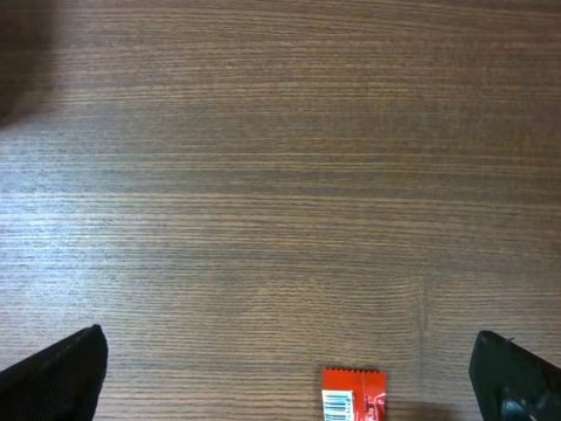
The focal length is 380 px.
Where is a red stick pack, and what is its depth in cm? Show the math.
Position in the image: (353, 386)
Edge pixels: (323, 394), (385, 394)
Apparent size = 385 − 323 = 62 px
Actual size ≈ 3.3 cm
Depth = focal length × actual size / apparent size = 380 × 3.3 / 62 = 20.2 cm
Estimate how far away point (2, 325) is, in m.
0.217
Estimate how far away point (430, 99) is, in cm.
23.0
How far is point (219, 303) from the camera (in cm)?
21.7
